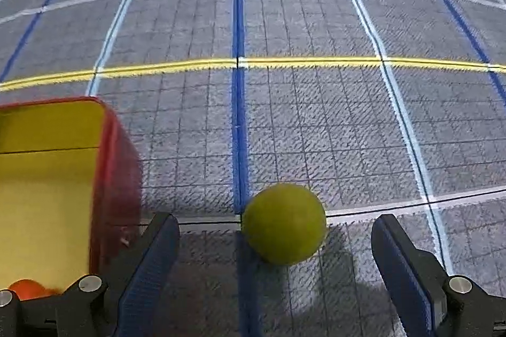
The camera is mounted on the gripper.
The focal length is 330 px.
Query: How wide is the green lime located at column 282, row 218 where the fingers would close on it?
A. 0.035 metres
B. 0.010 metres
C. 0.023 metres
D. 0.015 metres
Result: A
